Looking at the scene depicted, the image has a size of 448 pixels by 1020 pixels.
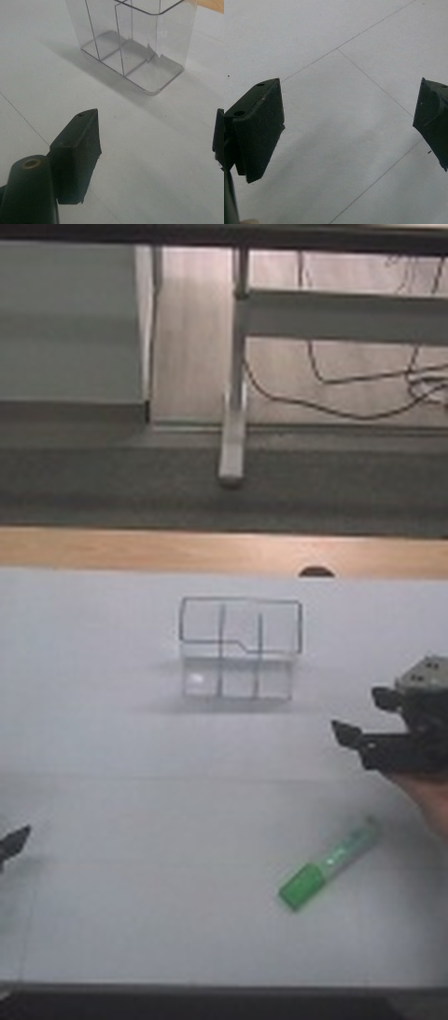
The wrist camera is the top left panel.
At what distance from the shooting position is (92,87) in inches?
9.01

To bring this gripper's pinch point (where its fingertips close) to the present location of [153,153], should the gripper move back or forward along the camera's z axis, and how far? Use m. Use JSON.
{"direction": "forward", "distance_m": 0.061}

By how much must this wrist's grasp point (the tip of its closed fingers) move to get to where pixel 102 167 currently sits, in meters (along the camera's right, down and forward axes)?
(-0.031, 0.040, 0.061)

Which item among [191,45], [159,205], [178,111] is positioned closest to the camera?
[159,205]

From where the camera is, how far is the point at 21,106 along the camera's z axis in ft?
0.73

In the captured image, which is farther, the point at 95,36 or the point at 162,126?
the point at 95,36

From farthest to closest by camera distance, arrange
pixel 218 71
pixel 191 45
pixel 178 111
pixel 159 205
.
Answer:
1. pixel 191 45
2. pixel 218 71
3. pixel 178 111
4. pixel 159 205

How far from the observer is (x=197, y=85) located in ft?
0.69

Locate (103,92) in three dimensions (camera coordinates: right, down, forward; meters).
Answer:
(-0.009, -0.022, 0.222)

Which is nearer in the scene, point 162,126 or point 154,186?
point 154,186

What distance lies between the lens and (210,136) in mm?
172

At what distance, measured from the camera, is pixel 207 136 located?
17.3cm

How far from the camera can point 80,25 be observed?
0.754 feet

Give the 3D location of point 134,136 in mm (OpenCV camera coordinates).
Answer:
(21, 22, 184)

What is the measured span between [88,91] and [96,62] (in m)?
0.05

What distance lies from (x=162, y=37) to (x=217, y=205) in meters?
0.14

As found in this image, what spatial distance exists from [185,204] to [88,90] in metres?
0.15

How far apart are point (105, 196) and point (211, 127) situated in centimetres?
11.1

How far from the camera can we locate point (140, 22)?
0.17m

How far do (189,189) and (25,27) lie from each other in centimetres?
31.4

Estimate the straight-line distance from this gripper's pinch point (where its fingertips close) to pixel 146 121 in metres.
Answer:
0.08

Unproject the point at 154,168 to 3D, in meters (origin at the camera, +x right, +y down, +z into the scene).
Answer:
(0.035, 0.046, 0.164)

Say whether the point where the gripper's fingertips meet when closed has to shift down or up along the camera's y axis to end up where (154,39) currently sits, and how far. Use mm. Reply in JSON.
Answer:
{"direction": "up", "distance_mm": 66}

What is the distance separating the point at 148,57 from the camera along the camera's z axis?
0.596 feet

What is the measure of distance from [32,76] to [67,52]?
55mm

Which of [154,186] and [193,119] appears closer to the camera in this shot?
[154,186]

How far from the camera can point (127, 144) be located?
7.11 inches
